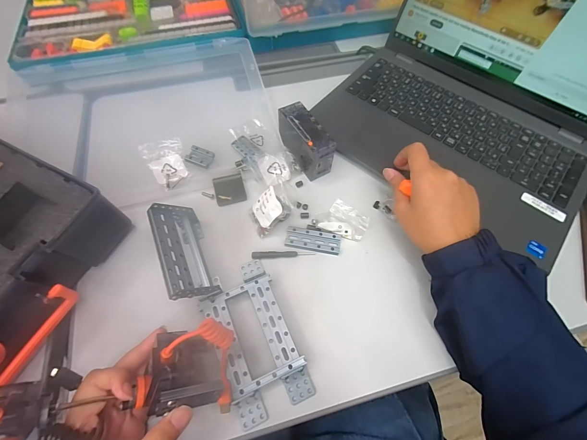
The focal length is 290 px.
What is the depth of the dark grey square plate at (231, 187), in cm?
36.8
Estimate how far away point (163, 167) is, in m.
0.361
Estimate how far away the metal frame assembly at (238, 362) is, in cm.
28.5
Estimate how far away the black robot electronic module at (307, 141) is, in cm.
37.4
